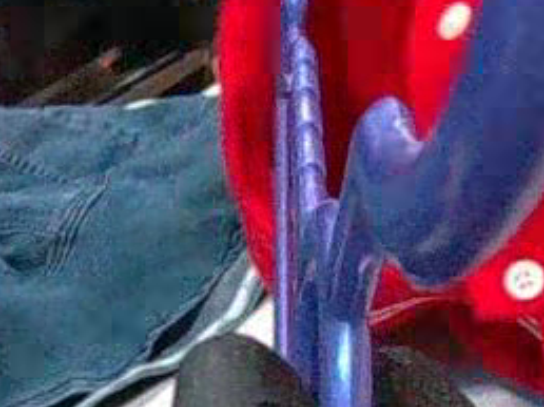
Input: Quick sanity check: point <34, 270> more than 37 centimeters out from the camera?
Output: yes
Input: Find the depth of point <245, 72>. Use cm.
Output: 26.2 centimeters from the camera.
Input: Compute the depth of point <43, 287> in camera coordinates. Use cm.
Output: Estimated at 46.3 centimeters.
Input: Guess how far point <190, 195> is from the lens. Use cm.
Output: About 51.1 centimeters from the camera.
Input: Point <380, 184> or point <9, 199>, farther from camera?
Output: That would be point <9, 199>.
Input: Tell me the distance from the camera to point <361, 268>. Use cm.
Output: The camera is 7.4 centimeters from point <361, 268>.
Input: From point <43, 287>, how far is point <9, 199>, in cm?
Output: Just about 10.8 centimeters.
